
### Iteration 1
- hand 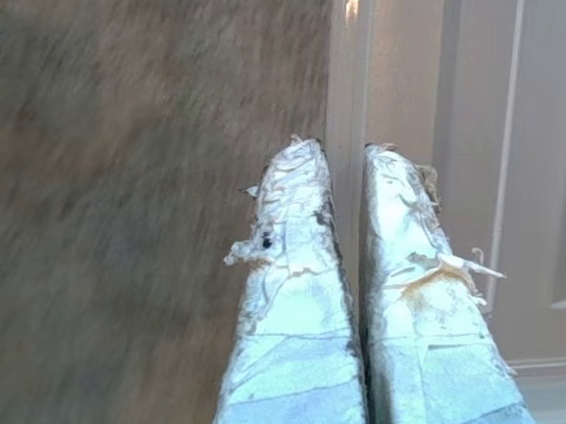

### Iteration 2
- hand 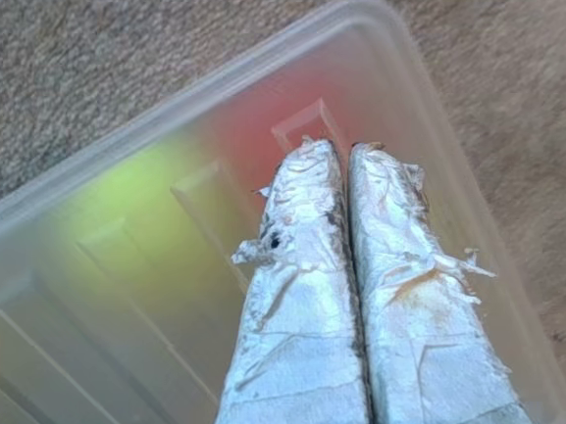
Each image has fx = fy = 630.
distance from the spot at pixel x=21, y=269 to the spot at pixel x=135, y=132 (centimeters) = 8
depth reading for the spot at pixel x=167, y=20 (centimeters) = 26
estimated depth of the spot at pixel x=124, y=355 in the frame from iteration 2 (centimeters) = 29
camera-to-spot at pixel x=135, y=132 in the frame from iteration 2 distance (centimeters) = 27
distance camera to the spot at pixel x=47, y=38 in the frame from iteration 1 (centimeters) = 23
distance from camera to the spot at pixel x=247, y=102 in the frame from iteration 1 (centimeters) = 24
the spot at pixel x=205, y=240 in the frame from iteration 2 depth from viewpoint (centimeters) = 28
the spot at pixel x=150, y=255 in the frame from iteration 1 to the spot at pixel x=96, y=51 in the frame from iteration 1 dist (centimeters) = 8
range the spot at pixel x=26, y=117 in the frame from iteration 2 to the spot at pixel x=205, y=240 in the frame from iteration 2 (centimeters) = 9
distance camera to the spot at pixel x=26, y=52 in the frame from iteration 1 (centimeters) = 23
